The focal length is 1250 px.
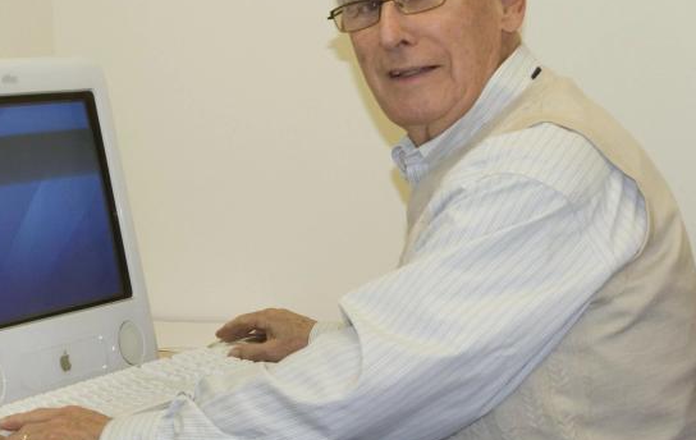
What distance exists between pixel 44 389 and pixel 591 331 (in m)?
0.75

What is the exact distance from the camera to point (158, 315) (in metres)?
2.60

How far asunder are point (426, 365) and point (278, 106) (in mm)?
1182

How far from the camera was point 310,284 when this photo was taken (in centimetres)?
241

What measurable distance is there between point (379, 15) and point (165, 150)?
0.92 m

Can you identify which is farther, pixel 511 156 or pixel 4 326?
pixel 4 326

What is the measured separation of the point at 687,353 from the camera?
149cm

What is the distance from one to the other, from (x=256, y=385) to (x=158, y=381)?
423 mm

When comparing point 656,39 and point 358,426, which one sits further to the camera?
point 656,39

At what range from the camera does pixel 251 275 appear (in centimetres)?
247

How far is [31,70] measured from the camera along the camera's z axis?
177 cm

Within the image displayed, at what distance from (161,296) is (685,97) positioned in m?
1.12

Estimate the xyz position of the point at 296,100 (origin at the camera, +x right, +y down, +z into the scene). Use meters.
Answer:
(-0.10, -0.23, 2.40)

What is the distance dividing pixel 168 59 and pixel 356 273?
0.59m

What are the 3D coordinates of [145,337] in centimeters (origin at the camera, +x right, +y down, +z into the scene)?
(-31, 18, 190)

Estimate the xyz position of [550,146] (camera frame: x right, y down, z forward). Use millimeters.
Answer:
(226, -82, 1407)

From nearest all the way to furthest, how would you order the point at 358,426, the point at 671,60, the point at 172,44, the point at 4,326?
the point at 358,426 < the point at 4,326 < the point at 671,60 < the point at 172,44

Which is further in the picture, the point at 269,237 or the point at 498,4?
the point at 269,237

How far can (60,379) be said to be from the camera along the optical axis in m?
1.73

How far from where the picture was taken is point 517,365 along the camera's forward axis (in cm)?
136

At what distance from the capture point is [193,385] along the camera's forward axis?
174cm

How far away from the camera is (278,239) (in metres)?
2.44

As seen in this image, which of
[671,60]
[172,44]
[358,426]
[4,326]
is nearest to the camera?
[358,426]
